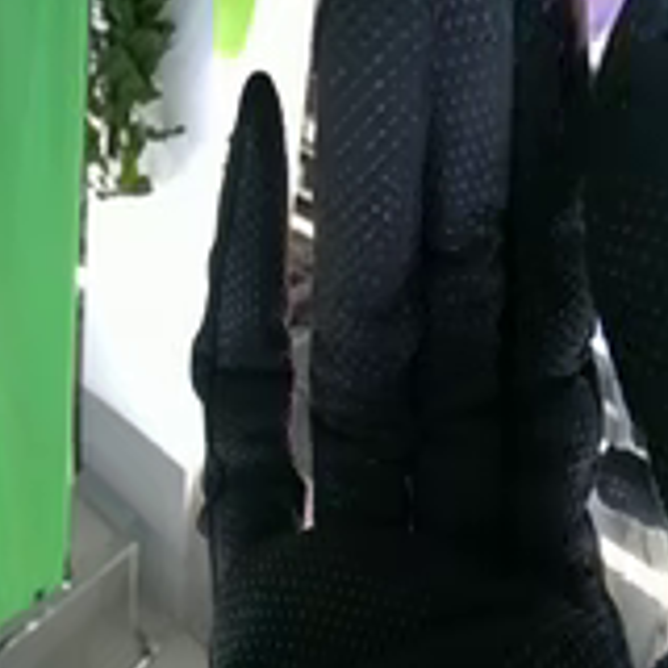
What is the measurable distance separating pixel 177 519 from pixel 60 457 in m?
2.135

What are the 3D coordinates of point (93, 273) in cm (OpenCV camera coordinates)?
(-166.0, -23.1, 340.6)

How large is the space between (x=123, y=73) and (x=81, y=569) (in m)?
1.741

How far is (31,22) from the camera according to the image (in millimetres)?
1110

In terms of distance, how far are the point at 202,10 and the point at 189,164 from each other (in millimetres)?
509

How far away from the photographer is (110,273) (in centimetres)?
334.8

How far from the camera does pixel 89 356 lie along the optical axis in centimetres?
354.0

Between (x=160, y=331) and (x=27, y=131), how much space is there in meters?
2.176

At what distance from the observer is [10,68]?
1.092 metres

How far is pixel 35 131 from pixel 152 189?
79.17 inches

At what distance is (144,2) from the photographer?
2.679 metres

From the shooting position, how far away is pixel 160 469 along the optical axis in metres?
3.401

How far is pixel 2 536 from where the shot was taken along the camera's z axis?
1.269 metres

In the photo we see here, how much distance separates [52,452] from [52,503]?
0.091m

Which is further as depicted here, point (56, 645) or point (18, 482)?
point (56, 645)

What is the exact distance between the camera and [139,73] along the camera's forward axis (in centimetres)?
276.2

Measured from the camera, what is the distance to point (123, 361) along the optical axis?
11.242ft

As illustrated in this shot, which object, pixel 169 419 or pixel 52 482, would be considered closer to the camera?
pixel 52 482

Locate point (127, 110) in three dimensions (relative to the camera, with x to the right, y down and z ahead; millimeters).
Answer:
(-1185, -721, 2838)

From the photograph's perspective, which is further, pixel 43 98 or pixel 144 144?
pixel 144 144

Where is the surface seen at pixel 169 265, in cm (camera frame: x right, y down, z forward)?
(-106.0, -24.6, 314.7)
